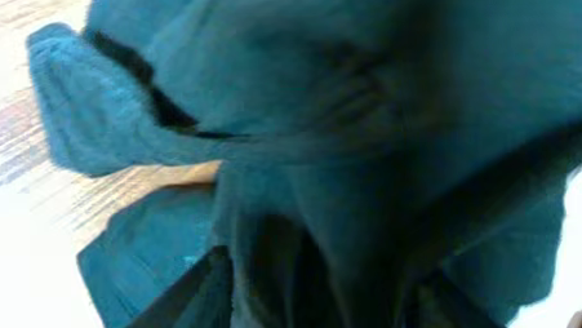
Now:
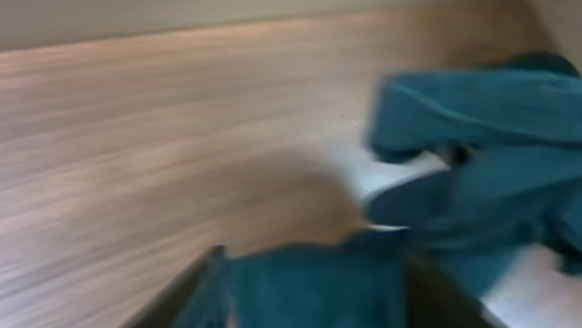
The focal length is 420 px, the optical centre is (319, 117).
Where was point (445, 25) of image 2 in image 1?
out of view
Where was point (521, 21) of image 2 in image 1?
out of view
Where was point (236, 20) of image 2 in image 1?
out of view
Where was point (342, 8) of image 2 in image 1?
out of view
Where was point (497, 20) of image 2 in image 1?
out of view
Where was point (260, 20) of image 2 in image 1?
out of view
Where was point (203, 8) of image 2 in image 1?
out of view
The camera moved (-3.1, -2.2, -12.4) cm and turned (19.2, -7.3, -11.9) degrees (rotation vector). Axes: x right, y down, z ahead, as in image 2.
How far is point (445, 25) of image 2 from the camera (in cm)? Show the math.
Same point in image 1: out of view, so can't triangulate
Depth ≈ 72.5 cm
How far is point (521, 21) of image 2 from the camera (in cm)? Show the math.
Same point in image 1: out of view, so can't triangulate
Depth ≈ 82.7 cm
